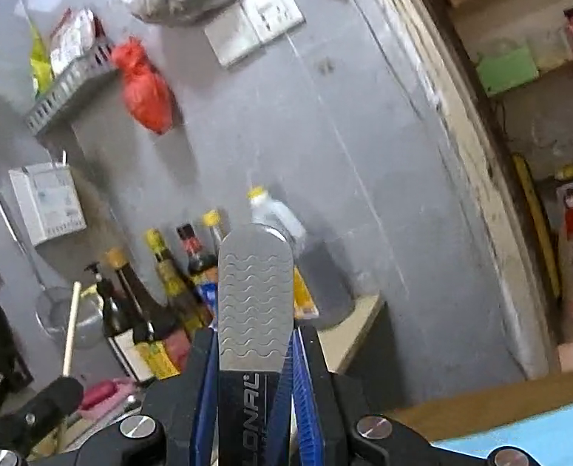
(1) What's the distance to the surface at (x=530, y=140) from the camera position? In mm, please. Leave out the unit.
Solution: 1648
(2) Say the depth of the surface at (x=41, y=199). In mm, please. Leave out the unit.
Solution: 798
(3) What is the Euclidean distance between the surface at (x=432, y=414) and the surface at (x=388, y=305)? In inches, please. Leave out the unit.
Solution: 15.7
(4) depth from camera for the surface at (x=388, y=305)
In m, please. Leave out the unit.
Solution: 0.777
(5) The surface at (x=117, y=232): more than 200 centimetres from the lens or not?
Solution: no
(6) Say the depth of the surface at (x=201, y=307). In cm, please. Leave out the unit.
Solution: 85.7
